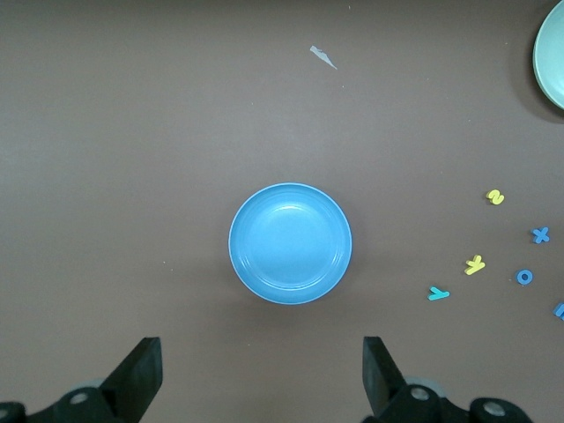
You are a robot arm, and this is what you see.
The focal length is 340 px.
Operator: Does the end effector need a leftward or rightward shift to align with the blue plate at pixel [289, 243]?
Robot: right
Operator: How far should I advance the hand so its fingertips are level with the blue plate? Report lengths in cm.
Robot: 40.1
